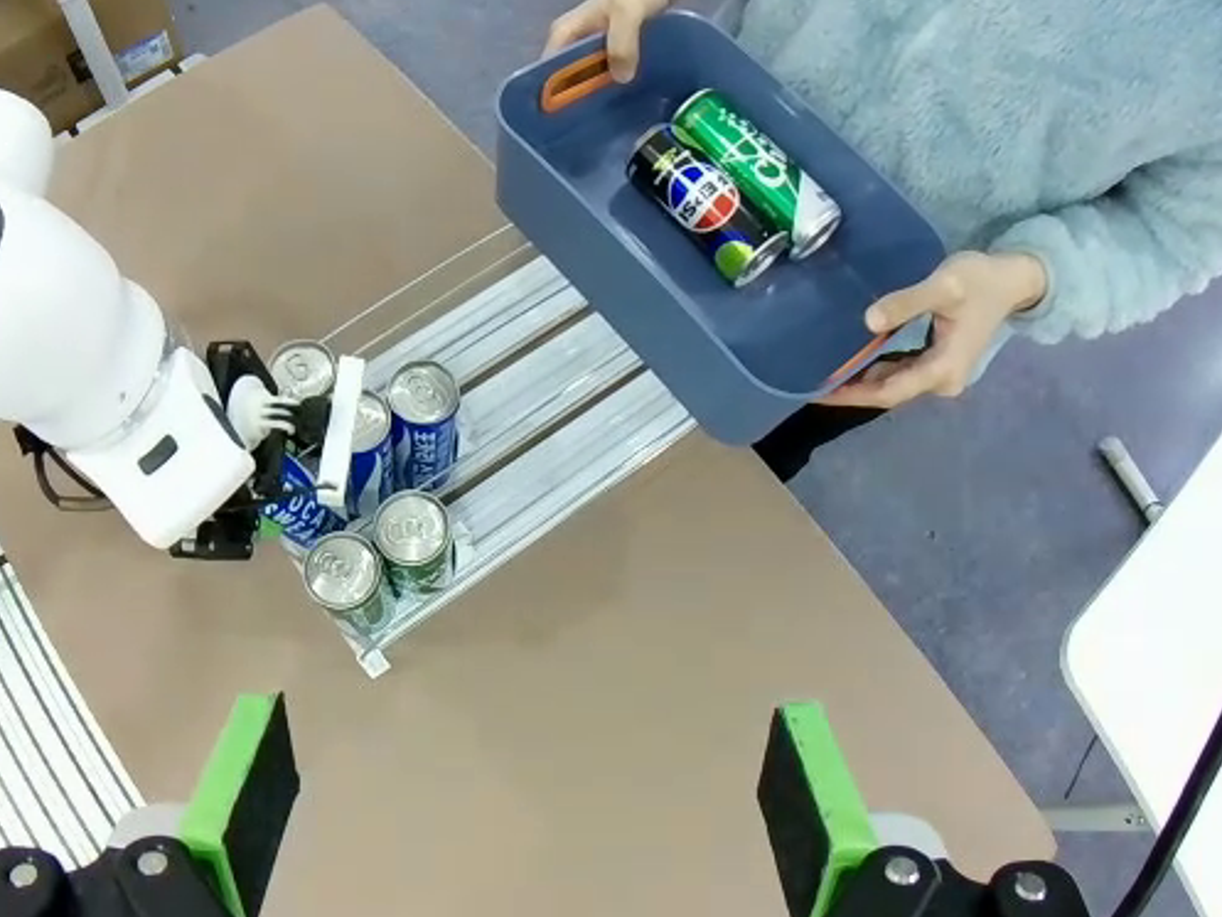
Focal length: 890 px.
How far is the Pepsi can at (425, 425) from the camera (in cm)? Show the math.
True size: about 4.6 cm
Opposite edges: (392, 425), (456, 425)
Size in the image = 456 - 392 = 64 px
Depth = focal length * true size / size in the image = 890 * 4.6 / 64 = 64.0 cm
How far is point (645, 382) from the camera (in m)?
0.78
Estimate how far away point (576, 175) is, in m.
0.67
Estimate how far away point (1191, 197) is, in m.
0.47
